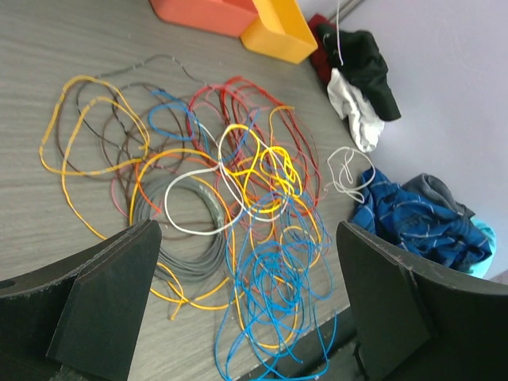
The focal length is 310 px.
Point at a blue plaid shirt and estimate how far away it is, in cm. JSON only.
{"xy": [427, 229], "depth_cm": 57.7}
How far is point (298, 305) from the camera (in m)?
0.416
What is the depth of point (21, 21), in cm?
31.7
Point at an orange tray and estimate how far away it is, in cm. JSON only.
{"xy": [228, 17], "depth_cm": 51.3}
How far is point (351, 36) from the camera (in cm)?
66.4
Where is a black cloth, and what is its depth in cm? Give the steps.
Location: (363, 69)
Endpoints: (342, 30), (386, 120)
Size in the image = sqrt((386 - 342)^2 + (120 - 30)^2) = 100 px
Actual size: about 22.4 cm
Distance = focal length * actual size / size in the image = 310 * 22.4 / 100 = 69.4 cm
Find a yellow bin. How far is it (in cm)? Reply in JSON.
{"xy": [279, 35], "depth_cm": 57.9}
